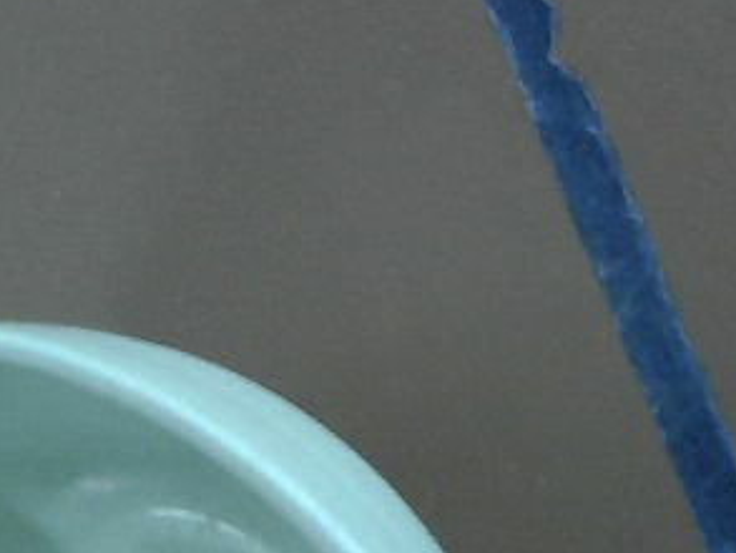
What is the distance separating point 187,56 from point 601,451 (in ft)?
0.314

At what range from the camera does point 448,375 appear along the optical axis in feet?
0.627

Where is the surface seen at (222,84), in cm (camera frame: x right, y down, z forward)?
(-2.5, -3.3, 19.9)

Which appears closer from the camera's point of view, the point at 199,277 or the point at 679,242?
the point at 679,242

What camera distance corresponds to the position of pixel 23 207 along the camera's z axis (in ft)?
0.704

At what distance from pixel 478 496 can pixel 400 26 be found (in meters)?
0.078

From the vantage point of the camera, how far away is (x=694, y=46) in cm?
17.2

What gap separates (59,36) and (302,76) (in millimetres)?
47

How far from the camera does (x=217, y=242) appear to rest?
0.202 meters

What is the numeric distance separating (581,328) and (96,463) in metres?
0.078

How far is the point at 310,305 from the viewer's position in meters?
0.198

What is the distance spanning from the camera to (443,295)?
19.0 cm

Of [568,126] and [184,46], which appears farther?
[184,46]

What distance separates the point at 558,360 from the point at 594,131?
0.037 metres

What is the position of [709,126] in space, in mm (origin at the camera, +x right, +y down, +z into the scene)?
(52, -23, 173)

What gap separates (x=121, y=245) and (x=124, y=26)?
0.127 feet

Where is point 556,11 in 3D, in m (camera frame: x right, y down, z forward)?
(0.029, -0.041, 0.178)

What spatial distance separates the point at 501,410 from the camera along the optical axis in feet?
0.620

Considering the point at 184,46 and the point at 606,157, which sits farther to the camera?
the point at 184,46

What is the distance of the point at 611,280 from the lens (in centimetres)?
18.0

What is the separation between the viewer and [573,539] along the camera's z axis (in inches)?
7.38
